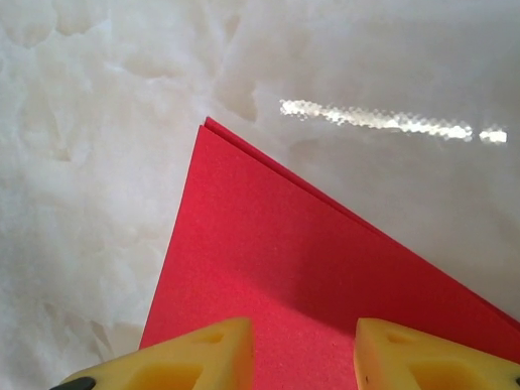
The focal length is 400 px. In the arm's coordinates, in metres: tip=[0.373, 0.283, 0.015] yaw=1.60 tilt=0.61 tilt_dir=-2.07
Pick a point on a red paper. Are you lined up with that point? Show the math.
Red paper: at (285, 244)
Going straight down, the gripper lands at: (319, 325)
Error right in the picture ≈ -0.009 m
Error up in the picture ≈ 0.019 m
Picture right, in the arm's axes = (cos(yaw), sin(yaw)) = (cos(1.60), sin(1.60)) = (-0.029, 1.000)
Picture up, in the arm's axes = (-sin(yaw), cos(yaw)) = (-1.000, -0.029)
Move = error right × picture right + error up × picture up = -0.009 × (-0.029, 1.000) + 0.019 × (-1.000, -0.029) = (-0.019, -0.010) m
New position = tip + move = (0.373, 0.283) + (-0.019, -0.010) = (0.354, 0.273) m
Distance to move = √((-0.019)² + (-0.010)²) = 0.021 m
Lined up (within 0.02 m)? 0.021 ≥ 0.02, so no
